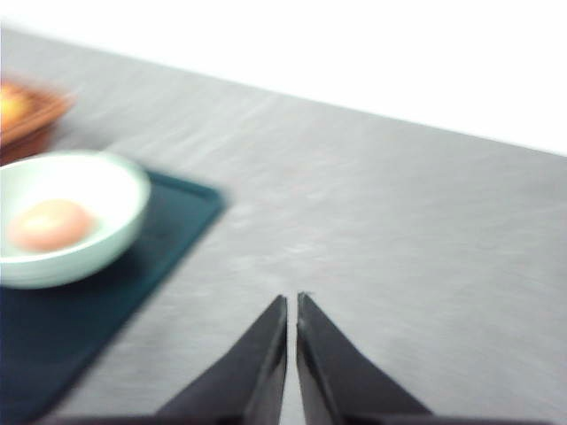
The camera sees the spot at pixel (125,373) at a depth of 10.5 in.
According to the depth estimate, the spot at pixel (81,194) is 14.1 in from the camera.
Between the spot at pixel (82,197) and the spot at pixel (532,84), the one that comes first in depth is the spot at pixel (82,197).
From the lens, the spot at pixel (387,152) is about 21.9 in away.
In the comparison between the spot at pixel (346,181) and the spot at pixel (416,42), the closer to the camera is the spot at pixel (346,181).
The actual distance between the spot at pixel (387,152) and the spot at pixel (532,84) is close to 9.6 in.
